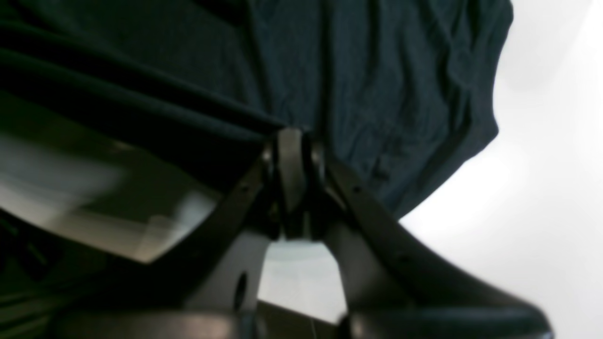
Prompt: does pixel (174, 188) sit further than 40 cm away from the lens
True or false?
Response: false

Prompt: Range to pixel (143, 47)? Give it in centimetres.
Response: 19.9 cm

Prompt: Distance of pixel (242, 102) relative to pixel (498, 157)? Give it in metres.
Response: 0.220 m

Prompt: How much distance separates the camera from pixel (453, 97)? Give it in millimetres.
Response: 225 mm

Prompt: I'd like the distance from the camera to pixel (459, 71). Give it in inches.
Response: 9.1 in

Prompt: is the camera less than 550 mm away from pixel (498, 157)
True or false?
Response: true

